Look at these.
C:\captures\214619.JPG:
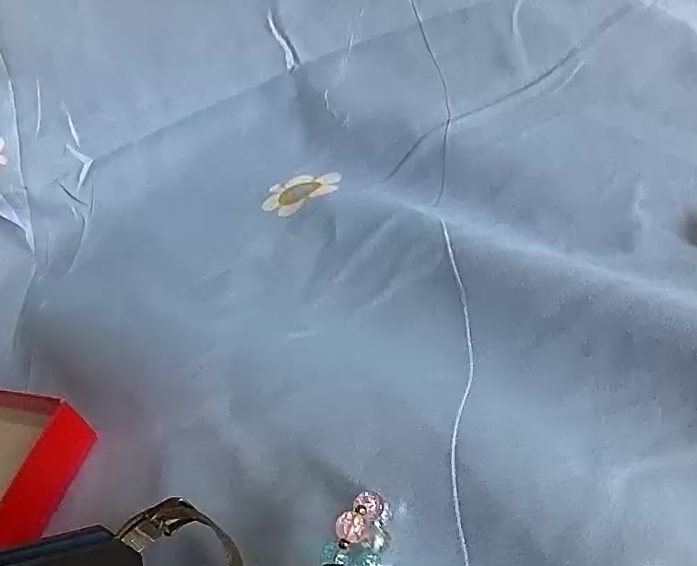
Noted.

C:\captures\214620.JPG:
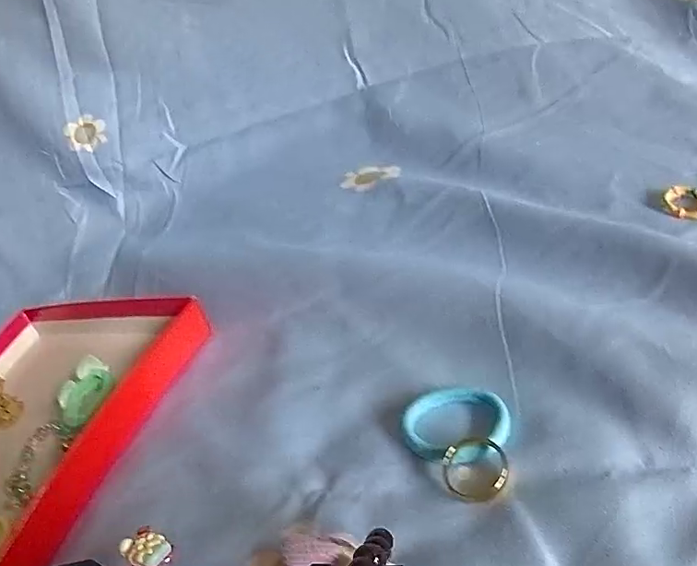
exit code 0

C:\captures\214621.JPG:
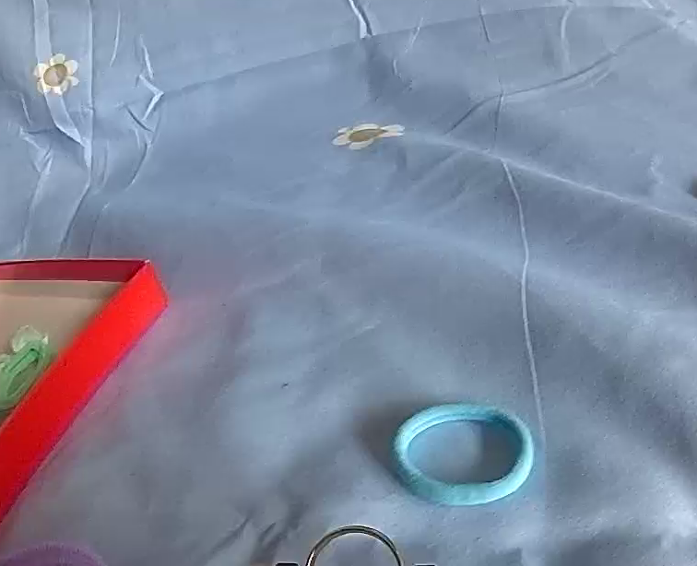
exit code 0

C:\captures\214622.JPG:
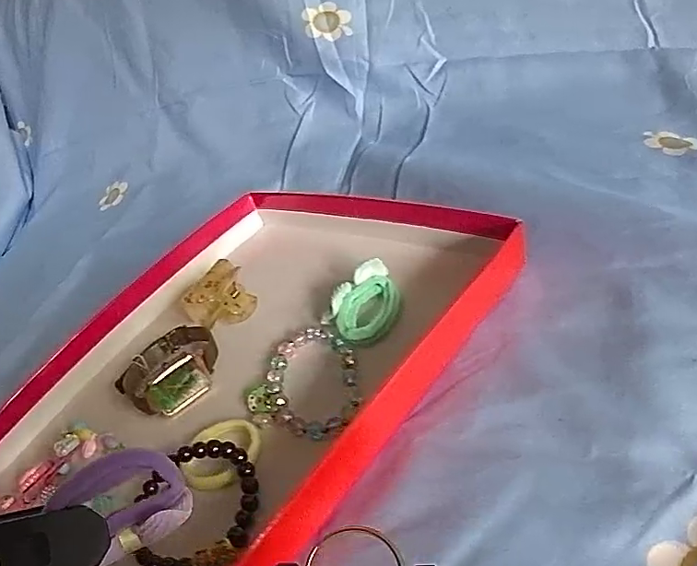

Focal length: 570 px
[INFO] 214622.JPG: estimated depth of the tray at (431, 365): 0.234 metres.
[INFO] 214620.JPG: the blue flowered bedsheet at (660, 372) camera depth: 0.185 metres.
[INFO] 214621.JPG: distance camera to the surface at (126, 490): 0.183 metres.
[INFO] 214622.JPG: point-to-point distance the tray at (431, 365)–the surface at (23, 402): 0.238 metres.
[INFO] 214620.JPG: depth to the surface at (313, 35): 0.502 metres.
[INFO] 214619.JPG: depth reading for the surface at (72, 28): 0.413 metres.
